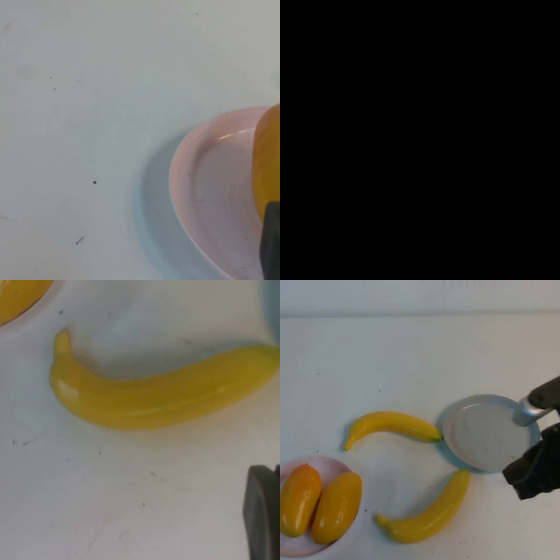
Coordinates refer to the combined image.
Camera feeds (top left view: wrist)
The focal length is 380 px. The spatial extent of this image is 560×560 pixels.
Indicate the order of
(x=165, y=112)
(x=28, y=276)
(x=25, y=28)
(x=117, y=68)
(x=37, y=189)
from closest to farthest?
(x=28, y=276) → (x=37, y=189) → (x=165, y=112) → (x=117, y=68) → (x=25, y=28)

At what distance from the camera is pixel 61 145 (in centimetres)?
31.9

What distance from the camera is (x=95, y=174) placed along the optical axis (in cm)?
29.3

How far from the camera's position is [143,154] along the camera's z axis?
12.17 inches

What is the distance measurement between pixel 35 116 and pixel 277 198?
0.739 ft

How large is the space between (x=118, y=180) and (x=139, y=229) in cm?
4.7

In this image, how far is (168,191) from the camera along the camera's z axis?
0.279 m

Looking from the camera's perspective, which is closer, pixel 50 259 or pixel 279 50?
pixel 50 259

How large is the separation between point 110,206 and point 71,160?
0.191 feet

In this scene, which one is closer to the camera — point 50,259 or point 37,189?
point 50,259

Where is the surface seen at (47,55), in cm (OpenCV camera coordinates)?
(-10.4, -9.5, 43.6)

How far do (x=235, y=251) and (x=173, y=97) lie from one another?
177mm

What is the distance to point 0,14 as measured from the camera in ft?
1.700

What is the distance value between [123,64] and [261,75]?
0.148 m

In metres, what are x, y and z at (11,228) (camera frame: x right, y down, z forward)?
(-0.086, 0.059, 0.257)

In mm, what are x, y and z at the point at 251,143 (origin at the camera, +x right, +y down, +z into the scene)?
(92, 3, 314)

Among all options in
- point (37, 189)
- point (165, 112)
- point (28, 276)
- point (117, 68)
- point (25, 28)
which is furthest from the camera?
point (25, 28)

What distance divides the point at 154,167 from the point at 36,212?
0.094 metres

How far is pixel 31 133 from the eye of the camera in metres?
0.332

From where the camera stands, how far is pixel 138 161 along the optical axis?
0.304 metres

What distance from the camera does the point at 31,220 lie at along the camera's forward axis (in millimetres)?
262

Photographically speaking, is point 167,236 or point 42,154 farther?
point 42,154

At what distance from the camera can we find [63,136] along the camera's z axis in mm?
329
